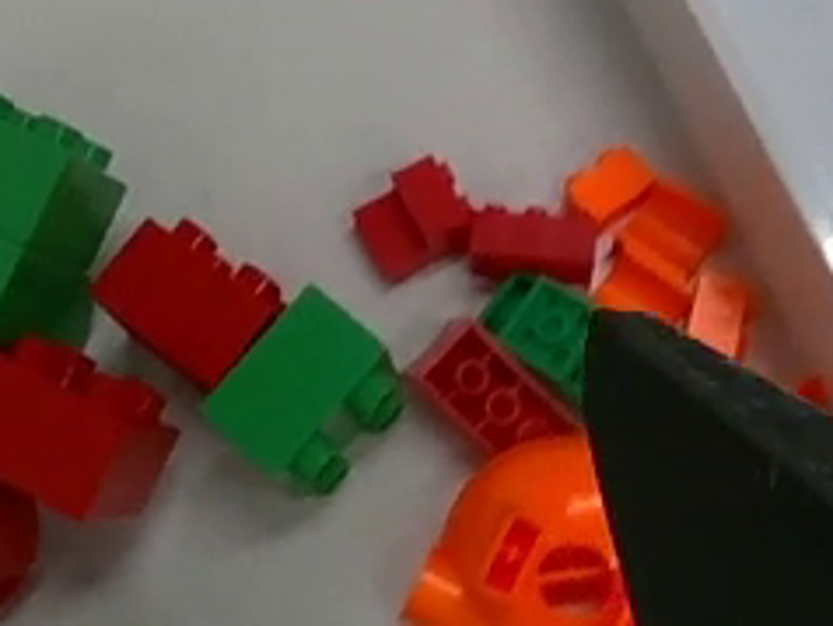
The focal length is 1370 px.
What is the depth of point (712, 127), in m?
0.26
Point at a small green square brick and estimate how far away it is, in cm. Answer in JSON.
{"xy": [540, 319], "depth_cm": 25.5}
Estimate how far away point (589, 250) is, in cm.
26.0
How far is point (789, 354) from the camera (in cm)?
25.5
